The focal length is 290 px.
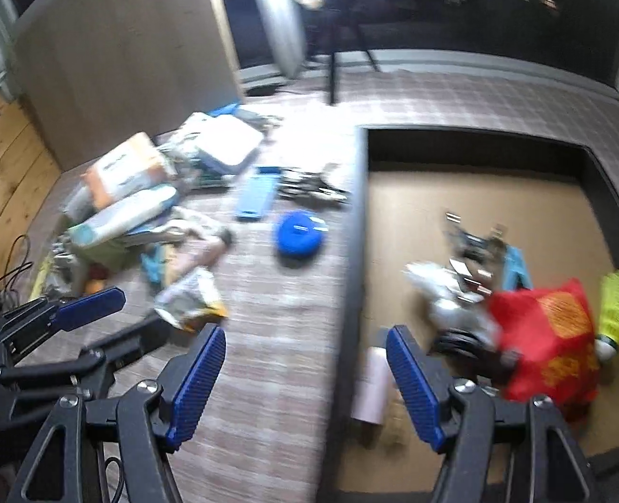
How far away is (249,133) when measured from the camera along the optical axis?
35.9cm

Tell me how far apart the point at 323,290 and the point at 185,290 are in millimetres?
128

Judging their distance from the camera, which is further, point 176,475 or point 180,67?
point 180,67

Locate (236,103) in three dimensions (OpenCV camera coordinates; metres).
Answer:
(-0.119, -0.246, 0.433)

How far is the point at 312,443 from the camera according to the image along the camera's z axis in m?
0.185

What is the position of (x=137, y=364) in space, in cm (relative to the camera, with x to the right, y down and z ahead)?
(-17.1, 11.3, 24.1)

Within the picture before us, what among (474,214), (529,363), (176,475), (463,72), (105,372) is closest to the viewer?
(105,372)

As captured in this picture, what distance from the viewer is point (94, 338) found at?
10.47 inches

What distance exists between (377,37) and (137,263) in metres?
0.569

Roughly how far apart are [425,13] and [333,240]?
0.499 metres

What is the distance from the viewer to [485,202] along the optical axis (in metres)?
0.265

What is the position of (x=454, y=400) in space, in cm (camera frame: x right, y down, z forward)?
(4.2, 4.3, 6.9)

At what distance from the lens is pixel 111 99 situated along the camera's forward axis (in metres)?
0.426

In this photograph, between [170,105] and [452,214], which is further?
[170,105]

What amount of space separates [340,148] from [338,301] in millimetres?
201

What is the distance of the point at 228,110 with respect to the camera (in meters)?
0.413

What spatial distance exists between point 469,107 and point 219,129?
36.8cm

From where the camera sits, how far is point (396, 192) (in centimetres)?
29.3

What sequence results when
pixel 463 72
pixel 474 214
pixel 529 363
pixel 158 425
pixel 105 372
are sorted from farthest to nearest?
pixel 463 72, pixel 474 214, pixel 529 363, pixel 105 372, pixel 158 425

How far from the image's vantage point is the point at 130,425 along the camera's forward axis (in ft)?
0.178

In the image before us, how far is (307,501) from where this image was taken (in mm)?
158

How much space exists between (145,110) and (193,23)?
0.194 metres

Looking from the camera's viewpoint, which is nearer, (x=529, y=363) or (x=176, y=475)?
(x=529, y=363)
